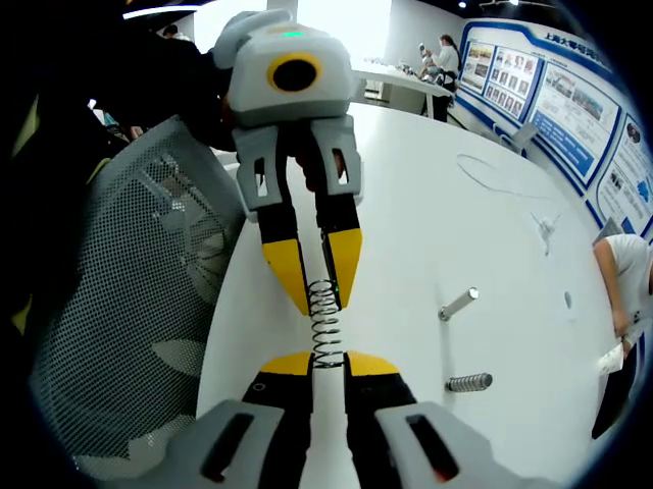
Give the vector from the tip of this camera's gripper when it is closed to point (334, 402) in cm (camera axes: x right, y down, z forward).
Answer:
(-0.1, 7.0, 2.8)

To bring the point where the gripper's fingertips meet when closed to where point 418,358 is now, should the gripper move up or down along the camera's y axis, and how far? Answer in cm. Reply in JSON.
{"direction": "down", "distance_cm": 4.3}

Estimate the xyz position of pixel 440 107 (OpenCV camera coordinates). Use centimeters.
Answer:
(127.4, -167.2, 183.5)

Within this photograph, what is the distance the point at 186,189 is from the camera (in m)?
0.197

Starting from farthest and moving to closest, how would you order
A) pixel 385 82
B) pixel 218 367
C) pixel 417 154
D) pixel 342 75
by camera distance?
pixel 385 82
pixel 417 154
pixel 218 367
pixel 342 75

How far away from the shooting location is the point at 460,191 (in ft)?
1.129

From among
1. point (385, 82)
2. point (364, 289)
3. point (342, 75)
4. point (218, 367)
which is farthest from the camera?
point (385, 82)

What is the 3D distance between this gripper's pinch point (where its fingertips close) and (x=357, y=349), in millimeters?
68

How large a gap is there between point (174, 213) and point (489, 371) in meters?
0.388

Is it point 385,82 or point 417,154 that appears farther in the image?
point 385,82

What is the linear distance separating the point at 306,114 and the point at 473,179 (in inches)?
16.89

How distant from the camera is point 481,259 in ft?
0.833

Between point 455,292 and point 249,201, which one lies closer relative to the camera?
point 249,201

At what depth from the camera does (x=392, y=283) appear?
0.226 metres

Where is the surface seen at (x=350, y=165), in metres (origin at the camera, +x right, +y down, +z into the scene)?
(0.013, -0.055, 0.129)

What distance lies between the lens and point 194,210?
8.29 inches

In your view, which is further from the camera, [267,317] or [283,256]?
[267,317]

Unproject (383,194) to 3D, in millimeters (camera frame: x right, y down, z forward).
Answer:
(80, -88, 312)

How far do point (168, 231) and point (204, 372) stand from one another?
145mm

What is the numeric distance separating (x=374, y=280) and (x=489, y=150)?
2.284 feet

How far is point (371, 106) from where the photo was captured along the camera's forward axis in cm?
59.6

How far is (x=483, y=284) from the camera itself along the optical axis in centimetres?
23.0

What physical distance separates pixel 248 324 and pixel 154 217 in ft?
0.472

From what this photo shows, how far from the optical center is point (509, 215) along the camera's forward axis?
32.5 centimetres

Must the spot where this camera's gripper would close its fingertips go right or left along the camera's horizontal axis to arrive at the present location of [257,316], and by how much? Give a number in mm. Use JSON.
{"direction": "left", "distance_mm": 75}

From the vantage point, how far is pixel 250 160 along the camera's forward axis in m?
0.120

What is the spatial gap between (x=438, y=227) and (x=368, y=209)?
105mm
